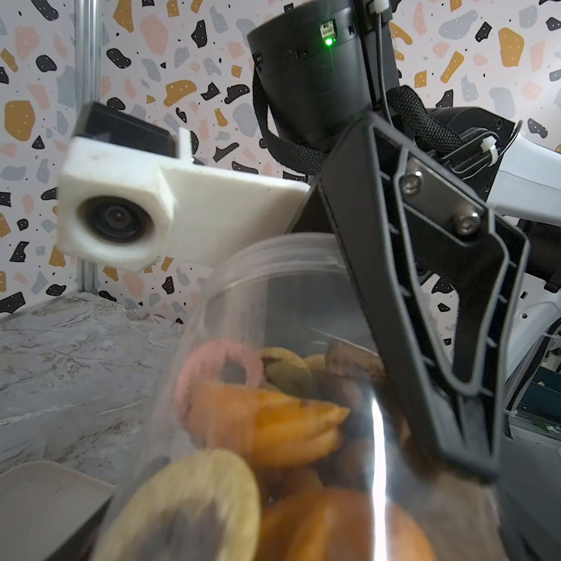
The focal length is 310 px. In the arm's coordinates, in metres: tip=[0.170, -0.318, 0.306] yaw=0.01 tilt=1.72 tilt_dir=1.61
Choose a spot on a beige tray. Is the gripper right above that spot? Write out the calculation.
Beige tray: at (25, 513)
Spot straight below the gripper: (312, 470)
Error right in the image ≈ -0.233 m
Error up in the image ≈ 0.164 m (measured parallel to the ground, though from here the point appears below the landing spot)
Image right, in the arm's axes = (cos(yaw), sin(yaw)) = (cos(0.01), sin(0.01)) = (1.000, 0.010)
Image up, in the arm's axes = (-sin(yaw), cos(yaw)) = (-0.010, 1.000)
Move = error right × image right + error up × image up = -0.233 × (1.000, 0.010) + 0.164 × (-0.010, 1.000) = (-0.235, 0.162) m
Goal = tip + move = (0.170, -0.318) + (-0.235, 0.162) = (-0.065, -0.156) m
Distance to move = √((-0.235)² + 0.162²) = 0.285 m
Lined up (within 0.02 m)? 0.285 ≥ 0.02, so no
